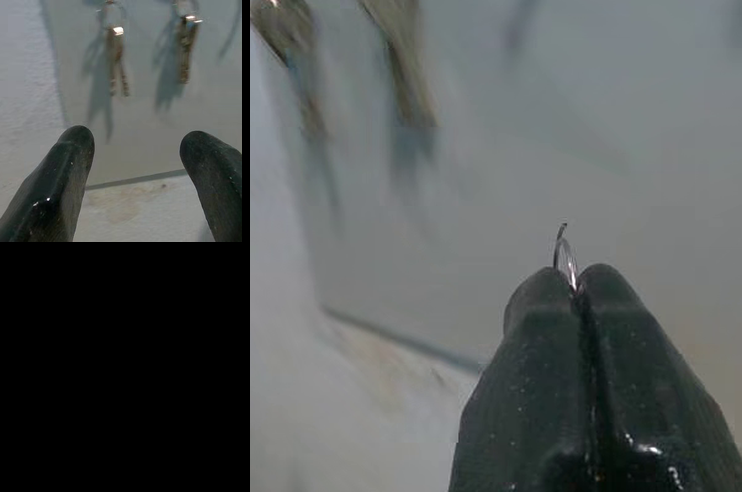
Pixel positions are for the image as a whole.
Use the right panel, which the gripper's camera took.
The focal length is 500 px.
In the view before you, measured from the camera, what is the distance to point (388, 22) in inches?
6.65

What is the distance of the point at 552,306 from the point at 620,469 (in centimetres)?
2.6

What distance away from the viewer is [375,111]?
190 mm

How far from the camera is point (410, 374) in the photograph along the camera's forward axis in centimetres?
23.4

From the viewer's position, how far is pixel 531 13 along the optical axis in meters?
0.134

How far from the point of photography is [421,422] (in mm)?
241

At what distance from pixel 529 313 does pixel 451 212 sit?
0.348 ft

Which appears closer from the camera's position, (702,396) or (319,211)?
(702,396)

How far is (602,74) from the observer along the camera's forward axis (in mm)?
125

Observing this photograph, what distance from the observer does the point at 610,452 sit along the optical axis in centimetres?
5.9

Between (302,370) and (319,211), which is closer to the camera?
(319,211)

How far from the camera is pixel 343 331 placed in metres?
0.266

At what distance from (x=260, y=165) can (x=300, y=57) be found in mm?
81

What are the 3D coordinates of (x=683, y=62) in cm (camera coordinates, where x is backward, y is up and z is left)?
(-11.1, 4.2, -4.2)

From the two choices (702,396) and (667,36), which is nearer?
(702,396)

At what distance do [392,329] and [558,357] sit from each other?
177 millimetres

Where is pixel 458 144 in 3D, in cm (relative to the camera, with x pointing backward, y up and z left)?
(-16.6, 3.3, 1.2)

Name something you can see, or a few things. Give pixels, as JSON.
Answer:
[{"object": "key ring", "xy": [566, 254]}]
